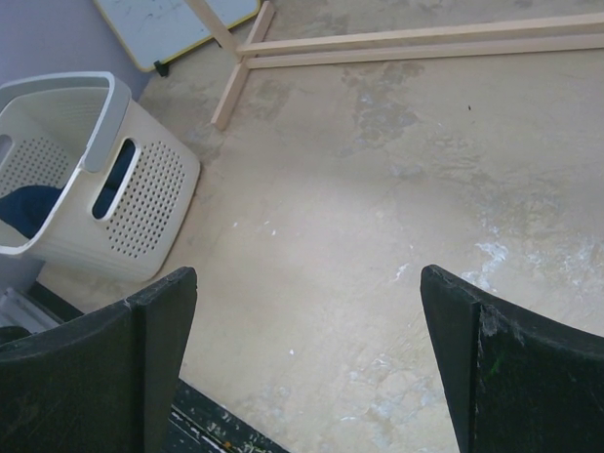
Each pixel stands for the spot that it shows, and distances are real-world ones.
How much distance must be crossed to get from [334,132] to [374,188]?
0.393ft

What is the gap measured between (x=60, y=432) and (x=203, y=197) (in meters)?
0.58

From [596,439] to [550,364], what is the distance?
1.2 centimetres

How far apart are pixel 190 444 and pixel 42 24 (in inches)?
30.01

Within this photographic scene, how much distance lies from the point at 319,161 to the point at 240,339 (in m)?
0.27

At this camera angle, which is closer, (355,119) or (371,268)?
(371,268)

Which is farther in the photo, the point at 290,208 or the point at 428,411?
the point at 290,208

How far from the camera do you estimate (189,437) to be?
475 mm

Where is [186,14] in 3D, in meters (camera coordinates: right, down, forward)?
(-0.226, -0.416, 0.754)

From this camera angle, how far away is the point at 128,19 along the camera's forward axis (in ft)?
2.52

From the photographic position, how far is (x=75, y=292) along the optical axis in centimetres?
68.6

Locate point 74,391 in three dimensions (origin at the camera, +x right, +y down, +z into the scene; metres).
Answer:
(-0.044, 0.032, 0.073)

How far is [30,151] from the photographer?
73.0 centimetres

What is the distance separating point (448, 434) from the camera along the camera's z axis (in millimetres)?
359

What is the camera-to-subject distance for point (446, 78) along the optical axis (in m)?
0.51

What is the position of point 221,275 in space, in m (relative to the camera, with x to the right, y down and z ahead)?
(-0.115, 0.071, 0.554)

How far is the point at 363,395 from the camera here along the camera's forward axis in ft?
1.33

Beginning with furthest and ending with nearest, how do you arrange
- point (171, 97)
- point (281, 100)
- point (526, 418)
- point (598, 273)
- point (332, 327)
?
1. point (171, 97)
2. point (281, 100)
3. point (332, 327)
4. point (598, 273)
5. point (526, 418)

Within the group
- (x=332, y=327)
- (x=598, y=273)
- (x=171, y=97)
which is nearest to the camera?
(x=598, y=273)

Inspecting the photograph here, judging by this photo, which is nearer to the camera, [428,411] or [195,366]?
[428,411]

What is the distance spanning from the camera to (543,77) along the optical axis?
0.45 meters

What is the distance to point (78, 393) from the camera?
0.07 m

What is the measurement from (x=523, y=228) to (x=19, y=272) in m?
0.88
